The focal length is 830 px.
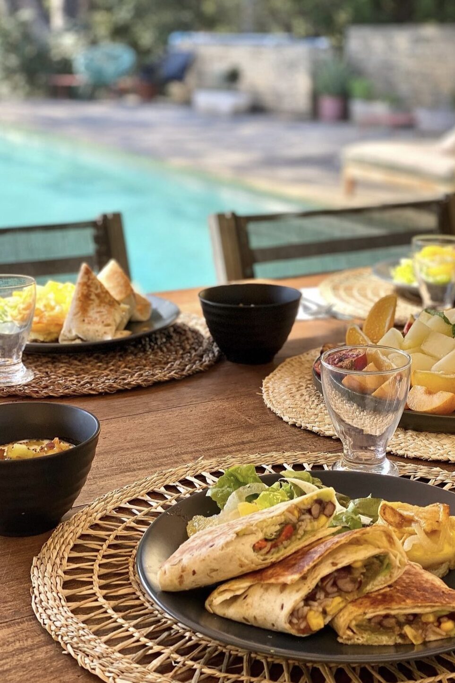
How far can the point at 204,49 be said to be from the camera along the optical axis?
649 inches

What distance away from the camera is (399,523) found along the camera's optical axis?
0.66 m

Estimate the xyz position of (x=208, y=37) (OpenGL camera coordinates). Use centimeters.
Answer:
(-41, 638, -1745)

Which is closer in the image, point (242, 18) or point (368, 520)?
point (368, 520)

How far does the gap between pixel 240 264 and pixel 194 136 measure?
9525 mm

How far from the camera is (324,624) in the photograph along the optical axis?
0.56m

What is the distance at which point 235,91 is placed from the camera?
1570 centimetres

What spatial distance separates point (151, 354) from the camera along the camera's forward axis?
1323mm

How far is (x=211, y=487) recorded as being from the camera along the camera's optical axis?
28.9 inches

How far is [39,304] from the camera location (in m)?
1.36

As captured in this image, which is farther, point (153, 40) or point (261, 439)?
point (153, 40)

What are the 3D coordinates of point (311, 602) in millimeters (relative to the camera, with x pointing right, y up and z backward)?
(57, -178, -567)

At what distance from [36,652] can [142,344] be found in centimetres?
80

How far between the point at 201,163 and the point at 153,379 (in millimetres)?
8185

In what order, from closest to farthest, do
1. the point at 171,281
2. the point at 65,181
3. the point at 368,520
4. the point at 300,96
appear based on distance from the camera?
the point at 368,520 → the point at 171,281 → the point at 65,181 → the point at 300,96

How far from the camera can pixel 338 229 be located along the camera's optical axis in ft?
7.49

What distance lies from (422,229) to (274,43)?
1359 cm

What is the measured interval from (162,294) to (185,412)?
0.73 m

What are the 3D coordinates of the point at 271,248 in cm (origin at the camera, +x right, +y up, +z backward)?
(11, 24, -217)

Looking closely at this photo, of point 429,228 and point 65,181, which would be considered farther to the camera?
point 65,181

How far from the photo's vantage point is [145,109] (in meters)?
15.0

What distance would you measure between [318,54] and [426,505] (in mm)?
14561

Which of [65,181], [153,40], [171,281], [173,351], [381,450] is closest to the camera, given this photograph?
[381,450]
